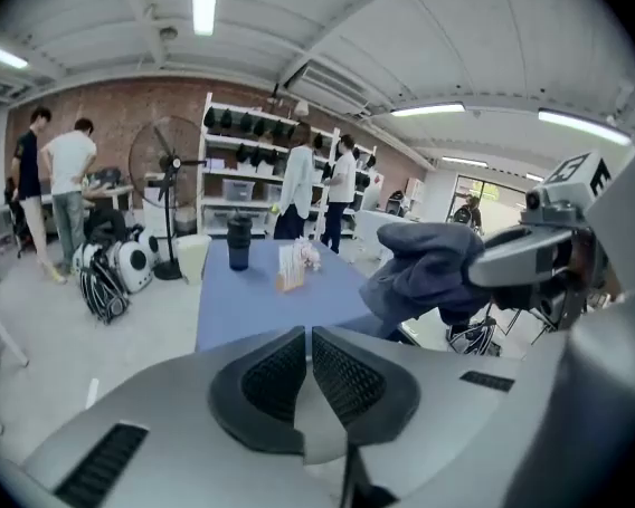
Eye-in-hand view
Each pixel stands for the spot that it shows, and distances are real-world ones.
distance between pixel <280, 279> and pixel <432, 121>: 4341 millimetres
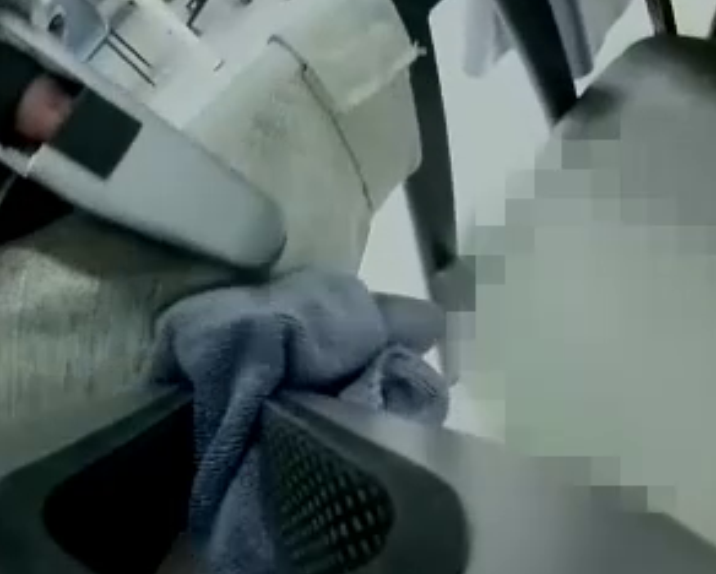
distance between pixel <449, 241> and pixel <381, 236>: 521 millimetres
